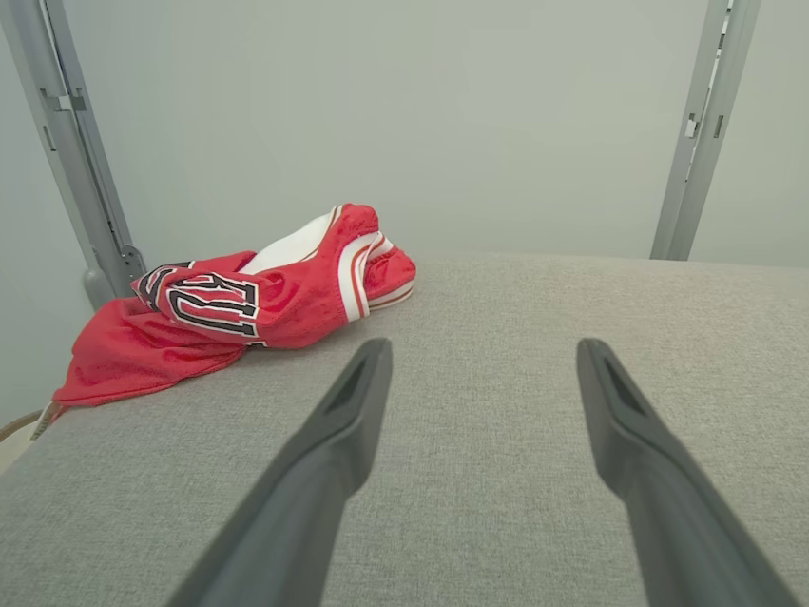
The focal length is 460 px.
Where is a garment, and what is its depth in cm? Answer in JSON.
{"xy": [273, 296], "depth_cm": 33.9}
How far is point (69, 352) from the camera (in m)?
0.687
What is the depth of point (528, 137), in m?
0.758
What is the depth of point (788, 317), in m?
0.408
